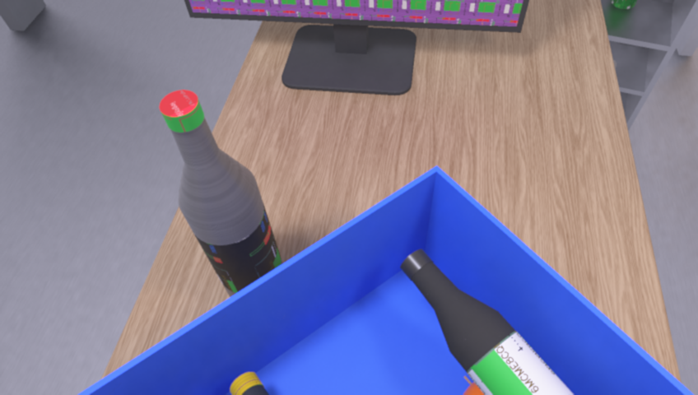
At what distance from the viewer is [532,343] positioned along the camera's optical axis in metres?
0.520

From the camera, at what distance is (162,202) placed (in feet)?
5.607

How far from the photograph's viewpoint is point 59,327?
1.458 metres

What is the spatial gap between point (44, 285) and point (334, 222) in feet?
4.235

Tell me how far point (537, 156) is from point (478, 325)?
36.4 cm

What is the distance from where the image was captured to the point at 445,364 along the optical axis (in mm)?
552

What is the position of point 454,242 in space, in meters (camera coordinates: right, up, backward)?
(0.116, -0.049, -0.548)

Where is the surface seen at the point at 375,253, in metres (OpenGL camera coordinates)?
(0.029, -0.060, -0.541)

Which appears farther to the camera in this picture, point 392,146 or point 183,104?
point 392,146

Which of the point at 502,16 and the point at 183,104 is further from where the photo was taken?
the point at 502,16

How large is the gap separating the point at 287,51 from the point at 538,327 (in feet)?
2.089

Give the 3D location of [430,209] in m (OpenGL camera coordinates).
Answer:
(0.090, -0.013, -0.553)

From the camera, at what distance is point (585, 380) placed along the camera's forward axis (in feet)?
1.541

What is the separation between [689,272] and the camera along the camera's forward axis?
146.1 cm

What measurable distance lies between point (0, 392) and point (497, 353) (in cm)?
147.1

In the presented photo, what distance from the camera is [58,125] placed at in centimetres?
196.0

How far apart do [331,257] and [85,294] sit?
1.320 metres

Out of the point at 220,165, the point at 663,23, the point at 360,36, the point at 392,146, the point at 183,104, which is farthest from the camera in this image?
the point at 663,23

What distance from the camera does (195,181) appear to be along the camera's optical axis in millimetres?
434

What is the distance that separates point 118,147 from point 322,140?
4.550ft

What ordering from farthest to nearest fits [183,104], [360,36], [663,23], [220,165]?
[663,23]
[360,36]
[220,165]
[183,104]

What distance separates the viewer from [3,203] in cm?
174.1

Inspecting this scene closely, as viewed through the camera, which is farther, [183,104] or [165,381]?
[165,381]
